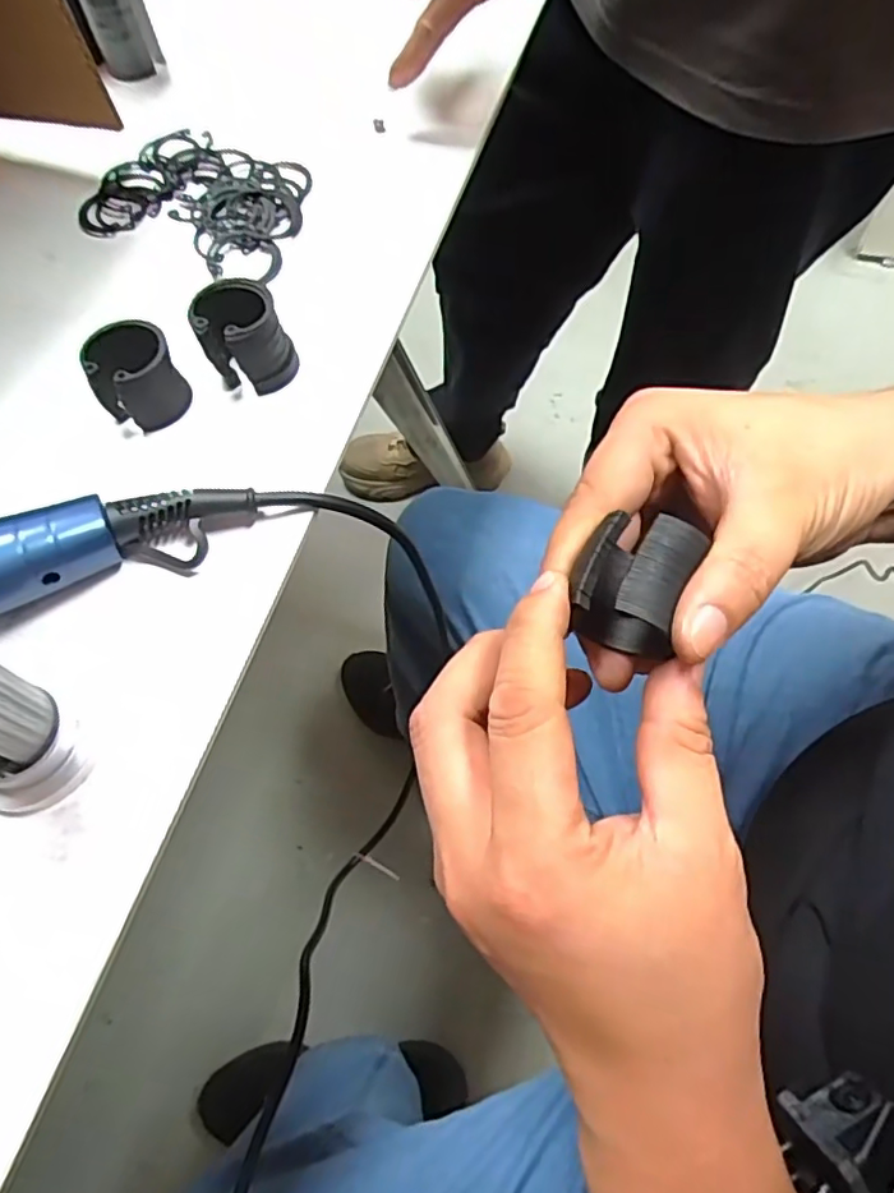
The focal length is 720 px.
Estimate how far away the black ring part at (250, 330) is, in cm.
32.3
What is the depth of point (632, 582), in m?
0.203
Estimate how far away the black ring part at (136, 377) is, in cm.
31.7
